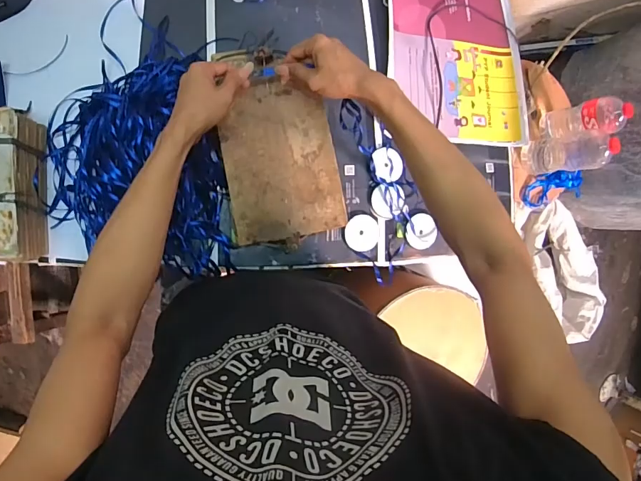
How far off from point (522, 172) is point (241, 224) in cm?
84.7

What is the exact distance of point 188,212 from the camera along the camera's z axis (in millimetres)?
660

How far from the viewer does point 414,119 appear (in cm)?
45.4

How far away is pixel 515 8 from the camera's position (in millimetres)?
1068

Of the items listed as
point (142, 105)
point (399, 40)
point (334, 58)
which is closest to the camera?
point (334, 58)

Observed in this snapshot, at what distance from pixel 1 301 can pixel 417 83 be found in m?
1.033

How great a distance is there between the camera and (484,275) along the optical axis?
413mm

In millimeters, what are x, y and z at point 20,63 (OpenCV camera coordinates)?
(-543, -318, 613)

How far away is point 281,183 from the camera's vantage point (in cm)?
60.4

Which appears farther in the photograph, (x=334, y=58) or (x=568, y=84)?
(x=568, y=84)

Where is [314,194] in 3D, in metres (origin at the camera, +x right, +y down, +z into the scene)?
(-0.009, -0.065, 0.616)

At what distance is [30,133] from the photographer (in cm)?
56.6

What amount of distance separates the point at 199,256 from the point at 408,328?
1.810 feet

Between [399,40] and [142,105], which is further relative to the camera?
[399,40]

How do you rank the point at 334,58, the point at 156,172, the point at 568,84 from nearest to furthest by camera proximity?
the point at 156,172 < the point at 334,58 < the point at 568,84

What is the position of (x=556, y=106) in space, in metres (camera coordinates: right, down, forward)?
(0.723, -0.347, 1.114)

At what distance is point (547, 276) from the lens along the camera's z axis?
1.211m

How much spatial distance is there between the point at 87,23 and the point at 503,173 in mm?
835

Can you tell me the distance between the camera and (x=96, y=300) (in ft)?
1.196

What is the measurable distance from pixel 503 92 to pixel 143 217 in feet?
2.377

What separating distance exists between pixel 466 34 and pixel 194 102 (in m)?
0.586

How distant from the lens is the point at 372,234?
75.4 cm
